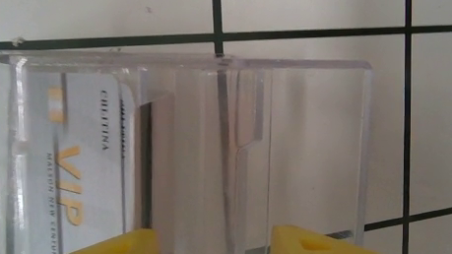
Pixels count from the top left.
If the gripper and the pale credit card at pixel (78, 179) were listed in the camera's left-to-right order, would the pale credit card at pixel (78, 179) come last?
no
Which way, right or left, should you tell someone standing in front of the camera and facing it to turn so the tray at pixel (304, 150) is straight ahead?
left
